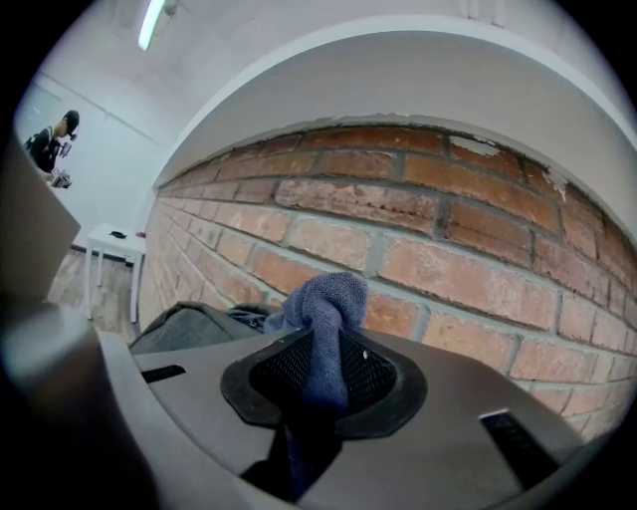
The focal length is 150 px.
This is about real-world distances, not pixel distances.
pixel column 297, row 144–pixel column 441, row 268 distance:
298 mm
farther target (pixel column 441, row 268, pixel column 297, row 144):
Pixel column 297, row 144
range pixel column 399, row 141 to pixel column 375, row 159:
46 mm
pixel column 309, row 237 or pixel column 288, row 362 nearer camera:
Pixel column 288, row 362
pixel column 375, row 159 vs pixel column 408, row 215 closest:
Pixel column 408, row 215
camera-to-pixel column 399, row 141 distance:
166 mm
